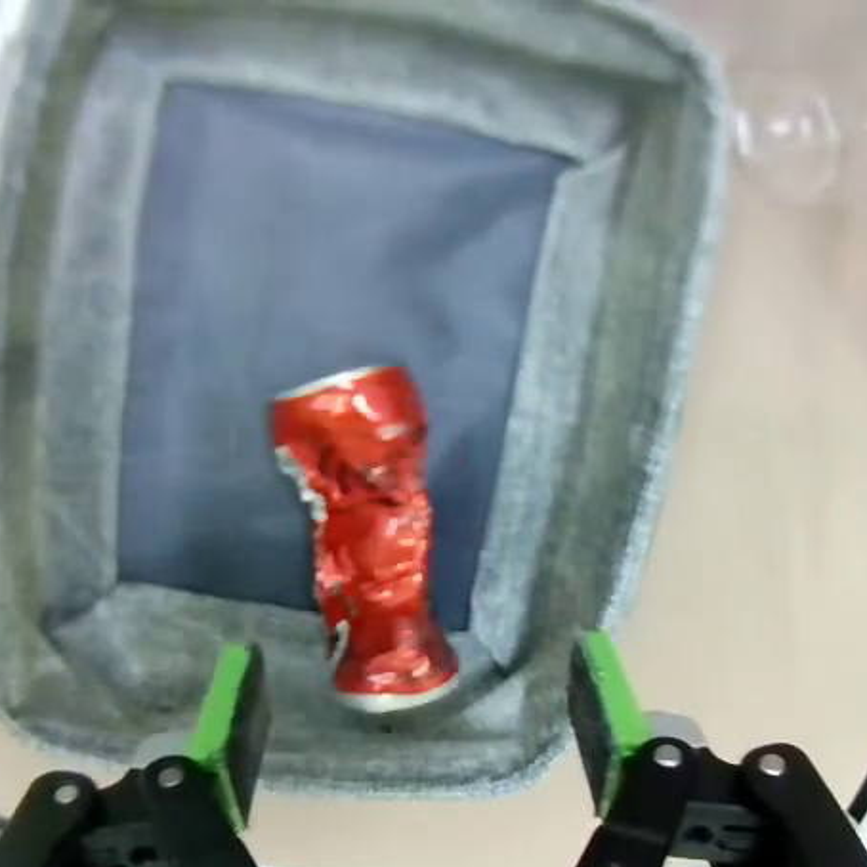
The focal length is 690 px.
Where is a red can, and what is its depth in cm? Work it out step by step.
Pixel: (371, 537)
Opposite edges: (340, 373), (396, 706)
Size in the image = √((396 − 340)² + (706 − 373)²) = 338 px
Physical size ≈ 11.5 cm
Depth = focal length × physical size / size in the image = 690 × 11.5 / 338 = 23.5 cm
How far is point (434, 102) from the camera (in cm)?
24.2
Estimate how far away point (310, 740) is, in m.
0.258
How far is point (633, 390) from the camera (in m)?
0.235
